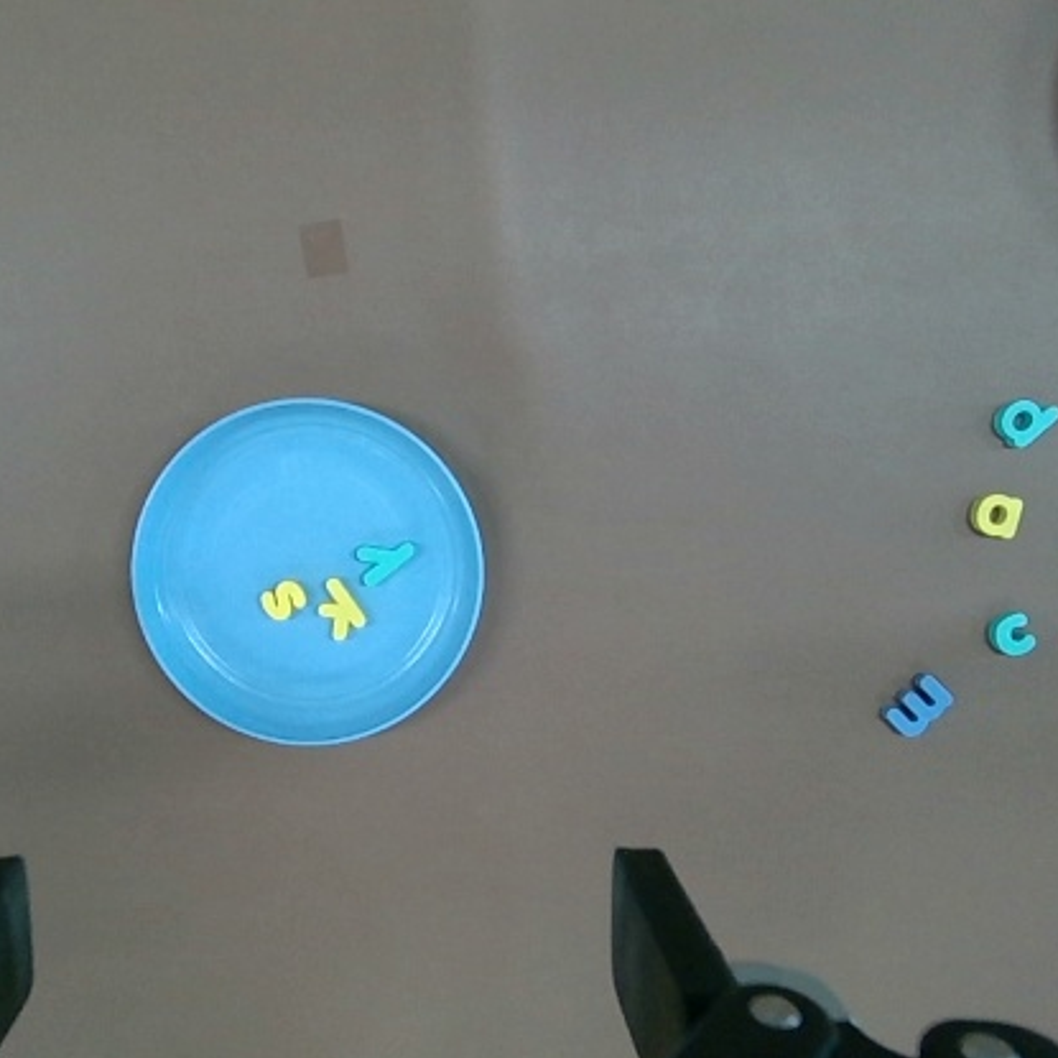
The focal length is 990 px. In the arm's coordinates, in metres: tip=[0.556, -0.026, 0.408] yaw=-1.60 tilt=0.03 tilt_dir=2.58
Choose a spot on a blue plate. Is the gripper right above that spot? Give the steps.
Blue plate: at (251, 508)
Going straight down, the gripper lands at: (380, 528)
Gap right in the picture ≈ -0.073 m
Gap up in the picture ≈ 0.013 m
Picture right, in the arm's axes = (cos(yaw), sin(yaw)) = (cos(-1.60), sin(-1.60)) = (-0.029, -1.000)
Picture up, in the arm's axes = (-sin(yaw), cos(yaw)) = (1.000, -0.029)
Move = gap right * picture right + gap up * picture up = -0.073 * (-0.029, -1.000) + 0.013 * (1.000, -0.029) = (0.015, 0.073) m
New position = tip + move = (0.556, -0.026) + (0.015, 0.073) = (0.571, 0.047) m
Length of the move = sqrt(0.015^2 + 0.073^2) = 0.075 m
Lined up (within 0.02 m)? 0.075 >= 0.02, so no
